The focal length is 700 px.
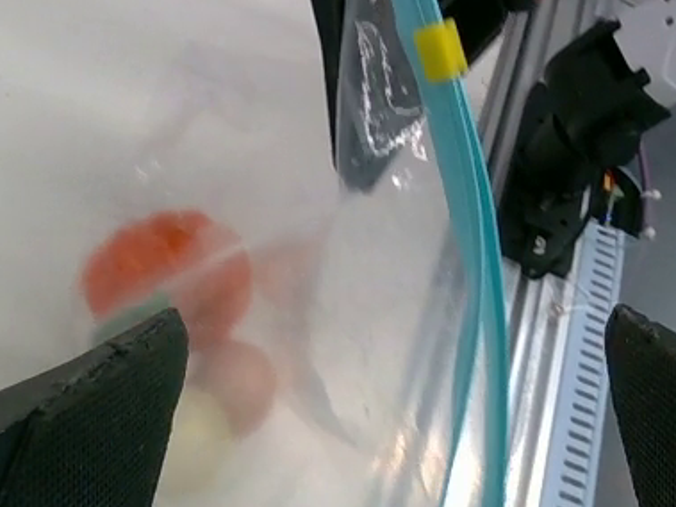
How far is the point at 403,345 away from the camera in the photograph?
0.495m

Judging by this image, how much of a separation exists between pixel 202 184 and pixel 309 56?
0.538 feet

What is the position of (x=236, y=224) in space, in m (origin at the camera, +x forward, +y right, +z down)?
(0.509, -0.072, -0.021)

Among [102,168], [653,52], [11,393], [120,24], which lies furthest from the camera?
[120,24]

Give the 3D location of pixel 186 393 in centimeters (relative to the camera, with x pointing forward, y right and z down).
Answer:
(44.4, -9.3, 8.7)

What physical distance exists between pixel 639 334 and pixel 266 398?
13.87 inches

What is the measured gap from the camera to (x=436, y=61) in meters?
0.175

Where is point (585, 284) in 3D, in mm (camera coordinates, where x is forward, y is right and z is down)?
(559, 205, 26)

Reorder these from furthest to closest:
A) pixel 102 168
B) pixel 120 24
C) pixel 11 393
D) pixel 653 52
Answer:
pixel 120 24 → pixel 102 168 → pixel 653 52 → pixel 11 393

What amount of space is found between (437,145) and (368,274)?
0.334 m

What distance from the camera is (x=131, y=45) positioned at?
559mm

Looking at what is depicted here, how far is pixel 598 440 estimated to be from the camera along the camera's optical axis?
1.629ft

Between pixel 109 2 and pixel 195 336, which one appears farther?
pixel 109 2

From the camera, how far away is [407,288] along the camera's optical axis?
1.699ft

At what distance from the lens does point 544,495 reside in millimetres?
467

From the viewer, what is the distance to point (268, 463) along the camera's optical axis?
43.7 cm

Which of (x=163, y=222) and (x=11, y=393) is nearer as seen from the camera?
(x=11, y=393)

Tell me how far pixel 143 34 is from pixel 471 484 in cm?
42.3

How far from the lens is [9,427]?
91mm

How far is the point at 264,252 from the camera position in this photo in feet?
1.653

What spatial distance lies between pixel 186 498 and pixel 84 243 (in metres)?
0.178

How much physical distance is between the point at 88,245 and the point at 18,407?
1.295ft

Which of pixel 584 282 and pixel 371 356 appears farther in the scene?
pixel 584 282
